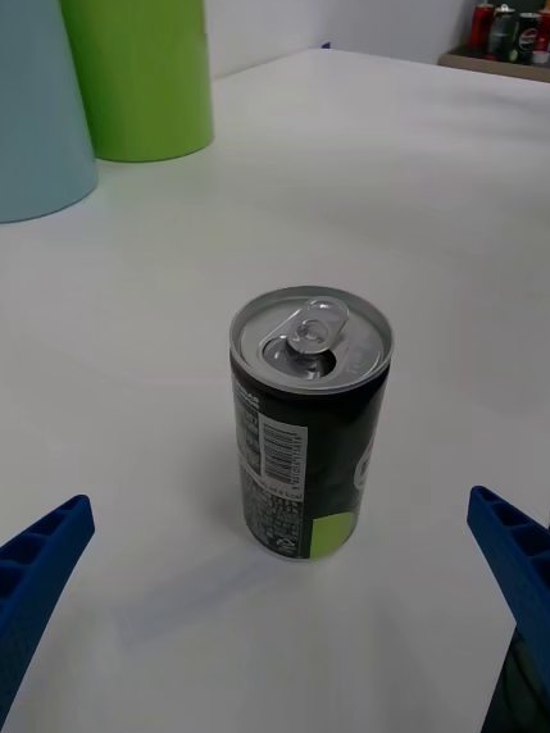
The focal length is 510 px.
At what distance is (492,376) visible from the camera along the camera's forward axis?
0.290 m

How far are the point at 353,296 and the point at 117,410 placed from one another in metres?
0.159

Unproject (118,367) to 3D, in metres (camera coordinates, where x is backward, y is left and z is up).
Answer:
(-0.302, 0.093, 0.000)

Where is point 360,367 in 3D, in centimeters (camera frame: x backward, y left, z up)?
(-15.4, -2.6, 0.0)

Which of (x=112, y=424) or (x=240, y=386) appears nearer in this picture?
(x=240, y=386)

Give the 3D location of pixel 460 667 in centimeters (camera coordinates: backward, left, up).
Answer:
(-18.1, -6.8, -11.0)

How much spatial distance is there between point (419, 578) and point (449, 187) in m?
0.393

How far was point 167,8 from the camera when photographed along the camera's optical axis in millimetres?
449

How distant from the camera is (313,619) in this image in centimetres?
19.4

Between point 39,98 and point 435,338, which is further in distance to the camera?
point 39,98

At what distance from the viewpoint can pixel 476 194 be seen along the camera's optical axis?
46.7 centimetres

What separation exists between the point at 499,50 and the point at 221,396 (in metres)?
1.562

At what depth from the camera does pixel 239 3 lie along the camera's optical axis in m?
0.743

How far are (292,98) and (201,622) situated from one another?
68.8 centimetres

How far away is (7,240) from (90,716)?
0.365m

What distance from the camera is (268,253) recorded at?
396 millimetres

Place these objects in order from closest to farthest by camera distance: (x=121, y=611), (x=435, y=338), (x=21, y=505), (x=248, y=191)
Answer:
(x=121, y=611) → (x=21, y=505) → (x=435, y=338) → (x=248, y=191)

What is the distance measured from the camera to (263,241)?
410 mm

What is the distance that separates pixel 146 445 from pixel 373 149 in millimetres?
445

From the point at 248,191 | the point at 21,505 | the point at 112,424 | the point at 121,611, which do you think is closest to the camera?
the point at 121,611

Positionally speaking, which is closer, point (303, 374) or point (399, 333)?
point (303, 374)

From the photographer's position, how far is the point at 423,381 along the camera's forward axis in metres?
0.288

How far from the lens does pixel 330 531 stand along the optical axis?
199 millimetres
